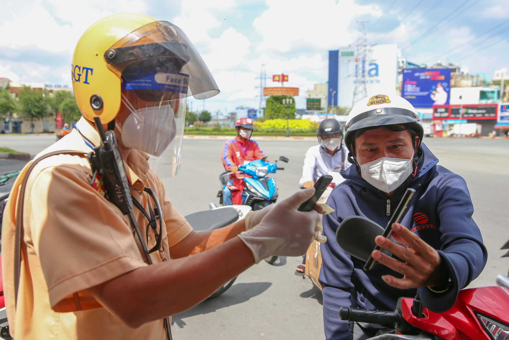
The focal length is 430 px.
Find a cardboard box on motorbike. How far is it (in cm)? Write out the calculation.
Position in the image: (315, 252)
Opposite edges: (313, 282), (327, 188)
Apparent size = sqrt((327 - 313)**2 + (282 - 188)**2) = 95 px
True size ~ 41.9 cm
Depth = focal length * true size / apparent size = 430 * 41.9 / 95 = 189.7 cm
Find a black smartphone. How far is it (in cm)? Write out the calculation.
Position in the image: (392, 220)
Opposite edges: (366, 270), (411, 189)
Apparent size = sqrt((411 - 366)**2 + (270 - 189)**2) = 93 px
True size ~ 16.2 cm
Depth = focal length * true size / apparent size = 430 * 16.2 / 93 = 74.9 cm
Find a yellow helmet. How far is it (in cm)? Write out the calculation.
Position in the image: (127, 51)
Opposite edges: (71, 69), (200, 57)
Apparent size = sqrt((200 - 71)**2 + (69 - 57)**2) = 130 px
True size ~ 27.2 cm
Depth = focal length * true size / apparent size = 430 * 27.2 / 130 = 90.0 cm
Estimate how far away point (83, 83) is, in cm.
91.5
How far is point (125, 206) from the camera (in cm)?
81.4
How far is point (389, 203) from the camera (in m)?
1.171
